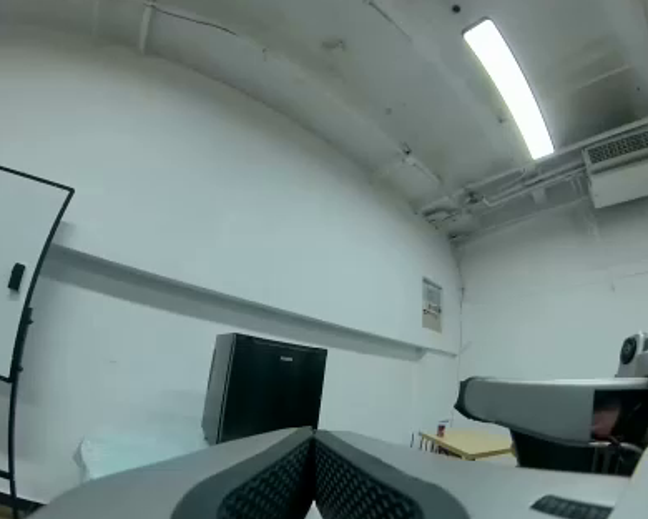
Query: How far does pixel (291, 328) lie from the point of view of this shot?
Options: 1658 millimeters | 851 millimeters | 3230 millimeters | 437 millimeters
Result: 1658 millimeters
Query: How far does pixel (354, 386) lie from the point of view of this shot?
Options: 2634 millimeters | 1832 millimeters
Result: 1832 millimeters
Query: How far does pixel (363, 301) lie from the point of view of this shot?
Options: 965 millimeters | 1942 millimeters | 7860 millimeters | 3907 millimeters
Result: 1942 millimeters
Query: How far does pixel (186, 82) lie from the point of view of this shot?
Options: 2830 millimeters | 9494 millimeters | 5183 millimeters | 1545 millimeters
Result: 1545 millimeters
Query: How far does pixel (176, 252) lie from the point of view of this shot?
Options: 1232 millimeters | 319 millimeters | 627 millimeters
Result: 1232 millimeters
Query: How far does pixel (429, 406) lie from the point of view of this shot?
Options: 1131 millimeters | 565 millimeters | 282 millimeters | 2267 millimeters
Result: 2267 millimeters
